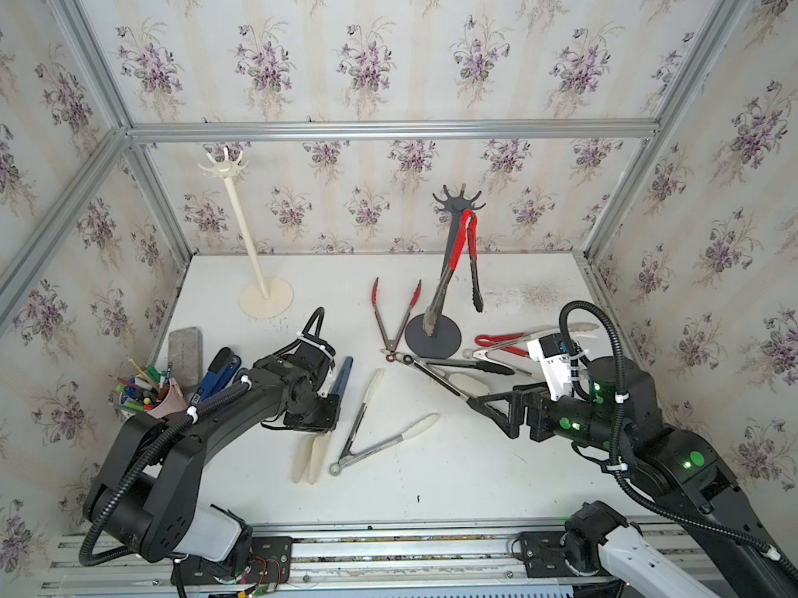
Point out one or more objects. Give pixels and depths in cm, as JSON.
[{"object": "grey whiteboard eraser", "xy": [184, 346], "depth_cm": 99.6}, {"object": "cream utensil rack stand", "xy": [262, 297], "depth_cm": 112.1}, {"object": "cream tipped steel tongs", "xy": [347, 456], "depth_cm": 84.5}, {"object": "red tipped steel tongs", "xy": [390, 343], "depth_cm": 102.5}]
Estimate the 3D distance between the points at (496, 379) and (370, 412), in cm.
29.8
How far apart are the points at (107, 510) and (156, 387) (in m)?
0.52
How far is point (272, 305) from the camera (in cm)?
112.2
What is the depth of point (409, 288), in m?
1.15
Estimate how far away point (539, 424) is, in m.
0.58
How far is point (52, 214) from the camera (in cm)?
74.3
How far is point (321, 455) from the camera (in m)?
0.84
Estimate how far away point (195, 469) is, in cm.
43.2
